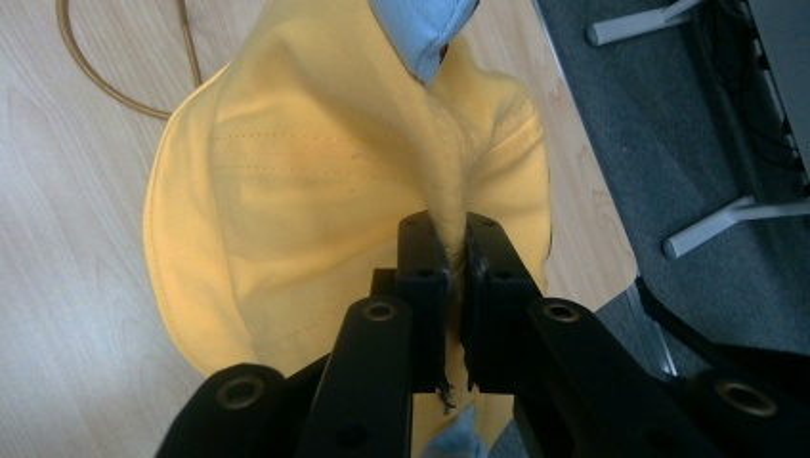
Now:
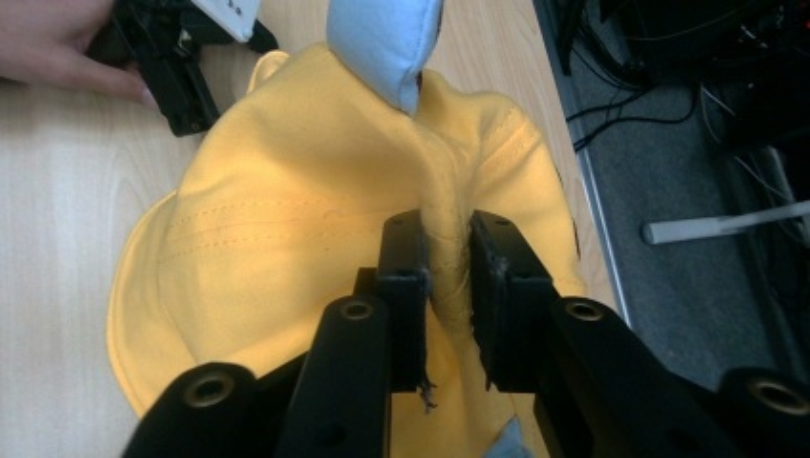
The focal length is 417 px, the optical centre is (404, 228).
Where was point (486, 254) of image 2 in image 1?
on the gripper
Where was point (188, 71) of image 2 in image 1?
out of view
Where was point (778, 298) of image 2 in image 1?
[723, 83]
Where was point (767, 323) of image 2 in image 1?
[713, 109]
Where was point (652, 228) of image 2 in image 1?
[595, 27]
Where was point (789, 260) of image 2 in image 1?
[733, 43]
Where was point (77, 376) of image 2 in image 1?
out of view
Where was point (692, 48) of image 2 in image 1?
out of view
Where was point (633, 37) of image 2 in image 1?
out of view
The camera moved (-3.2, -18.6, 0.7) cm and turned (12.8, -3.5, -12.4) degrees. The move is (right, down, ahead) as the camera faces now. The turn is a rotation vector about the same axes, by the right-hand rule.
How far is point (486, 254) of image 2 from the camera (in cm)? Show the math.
Same point in image 1: it moves with the camera, so can't triangulate
Depth: about 8.6 cm
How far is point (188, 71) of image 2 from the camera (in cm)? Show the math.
Same point in image 1: out of view, so can't triangulate
Depth: about 30.6 cm
